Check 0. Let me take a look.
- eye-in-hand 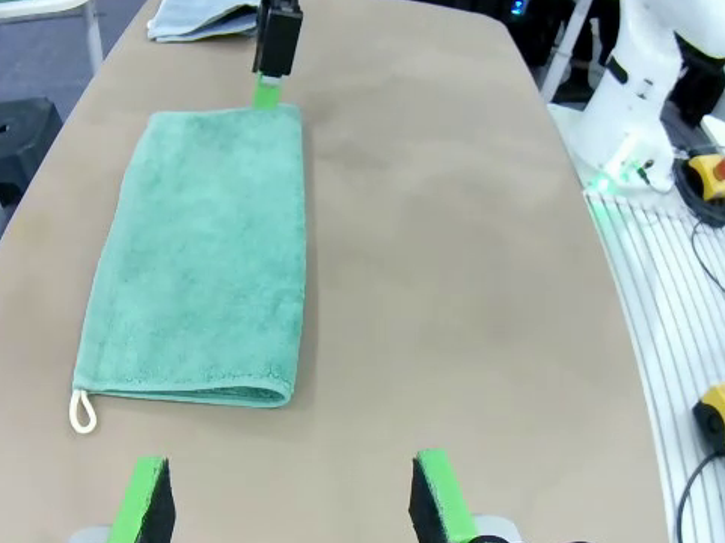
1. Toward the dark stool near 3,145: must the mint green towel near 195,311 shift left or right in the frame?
left
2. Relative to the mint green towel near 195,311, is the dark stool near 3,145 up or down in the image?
up
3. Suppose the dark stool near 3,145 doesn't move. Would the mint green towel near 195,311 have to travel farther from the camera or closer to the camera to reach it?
farther
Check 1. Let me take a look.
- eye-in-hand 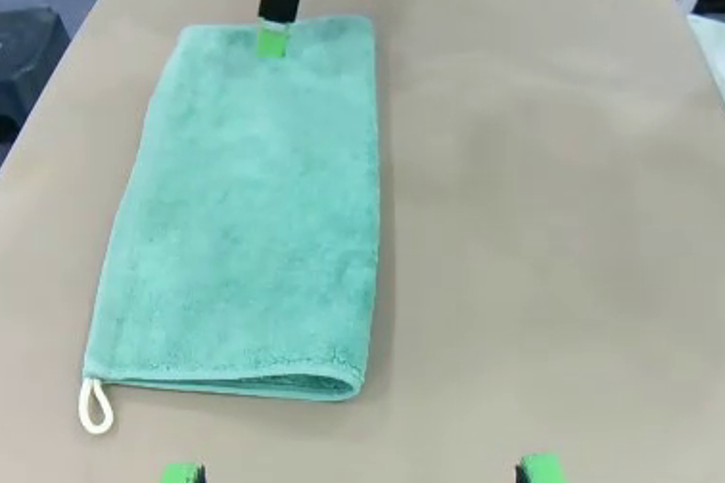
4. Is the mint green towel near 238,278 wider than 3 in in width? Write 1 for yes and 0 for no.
1
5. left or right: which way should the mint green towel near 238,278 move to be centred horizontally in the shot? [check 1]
right
